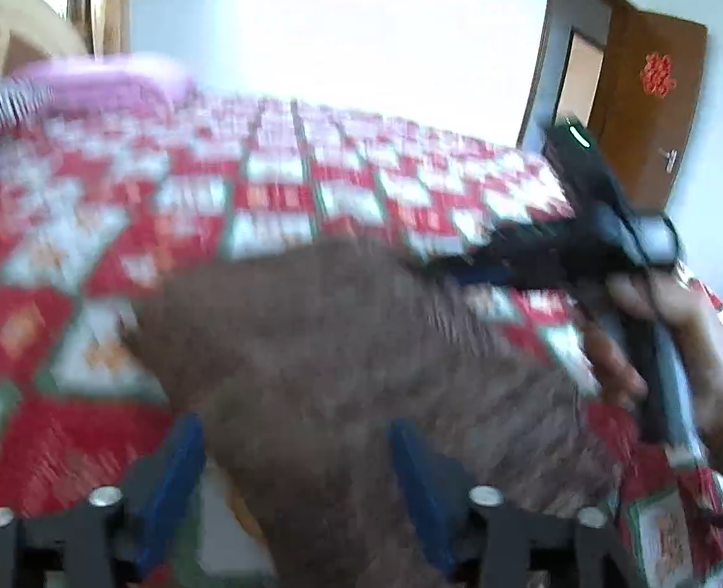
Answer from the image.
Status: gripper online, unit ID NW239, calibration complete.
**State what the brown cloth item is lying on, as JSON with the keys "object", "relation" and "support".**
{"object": "brown cloth item", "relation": "on", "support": "checkered bedspread"}

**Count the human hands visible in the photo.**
One hand

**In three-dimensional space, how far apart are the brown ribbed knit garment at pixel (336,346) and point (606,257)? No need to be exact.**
160 mm

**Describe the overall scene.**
A brown fabric item lies on a bed with a red, white and green checkered cover, and a hand at the right holds a dark gripper device. Another gripper's jaws show along the bottom edge. In the background are a pink item on the bed, a pale wall and a brown door with a red decoration.

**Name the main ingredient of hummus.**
Chickpeas

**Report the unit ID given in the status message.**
NW239

